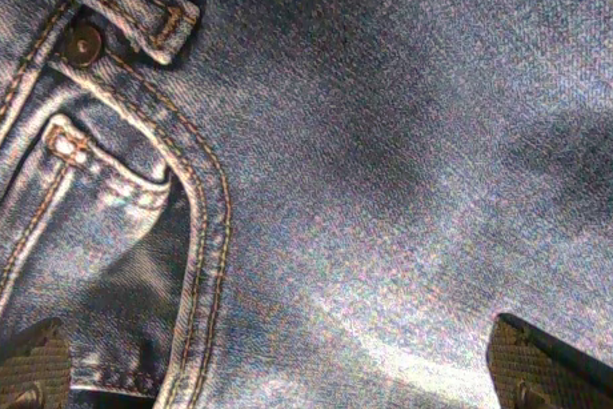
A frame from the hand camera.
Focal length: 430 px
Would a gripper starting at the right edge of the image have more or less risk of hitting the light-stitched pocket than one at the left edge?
less
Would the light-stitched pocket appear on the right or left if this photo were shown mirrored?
right
